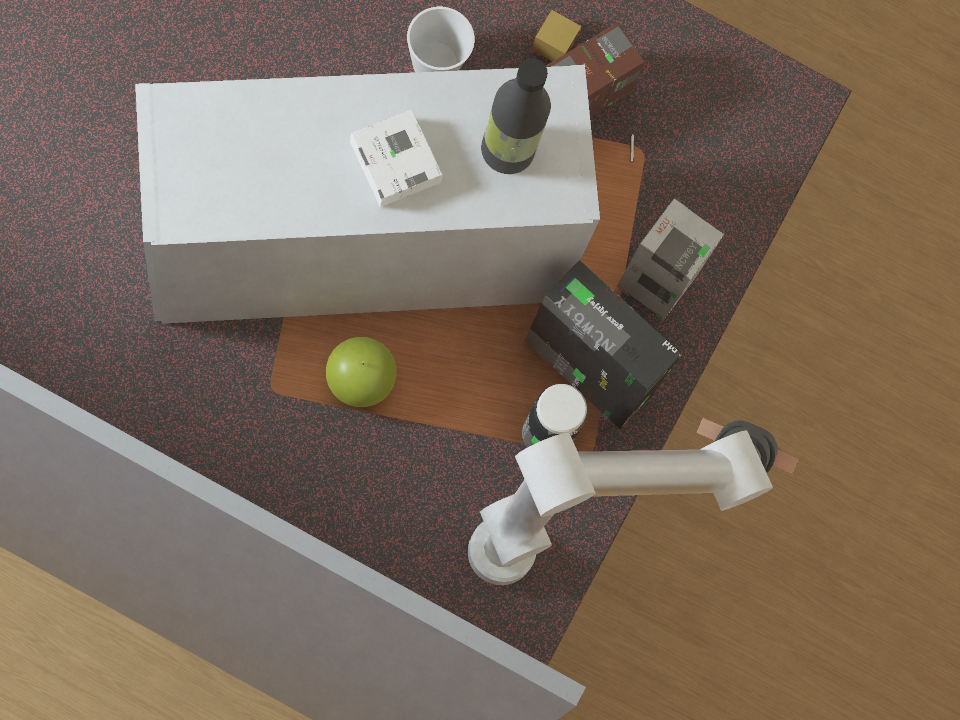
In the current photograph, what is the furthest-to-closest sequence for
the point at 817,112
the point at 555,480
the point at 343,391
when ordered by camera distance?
the point at 817,112, the point at 343,391, the point at 555,480

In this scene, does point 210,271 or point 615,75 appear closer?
point 210,271

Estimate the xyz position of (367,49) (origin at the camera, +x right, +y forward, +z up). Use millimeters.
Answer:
(-141, 2937, 389)

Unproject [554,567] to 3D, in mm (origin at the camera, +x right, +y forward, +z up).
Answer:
(89, 2798, -248)

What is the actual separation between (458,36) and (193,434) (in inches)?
23.39

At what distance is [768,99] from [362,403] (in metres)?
0.664

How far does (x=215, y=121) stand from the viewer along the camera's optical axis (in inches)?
100.47

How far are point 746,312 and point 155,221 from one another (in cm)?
143.2

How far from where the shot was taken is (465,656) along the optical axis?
225.3cm

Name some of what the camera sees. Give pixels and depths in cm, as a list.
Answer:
- bottle [517,119]: 242.1 cm

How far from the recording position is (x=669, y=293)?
279.2 centimetres

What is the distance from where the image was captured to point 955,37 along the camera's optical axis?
3873 mm

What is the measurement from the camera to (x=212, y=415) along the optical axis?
280.3 centimetres

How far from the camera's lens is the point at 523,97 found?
2384mm

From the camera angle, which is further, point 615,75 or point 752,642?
point 752,642

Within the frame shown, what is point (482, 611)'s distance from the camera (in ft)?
9.111

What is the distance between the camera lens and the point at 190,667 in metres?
3.500

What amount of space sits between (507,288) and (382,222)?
0.980 feet
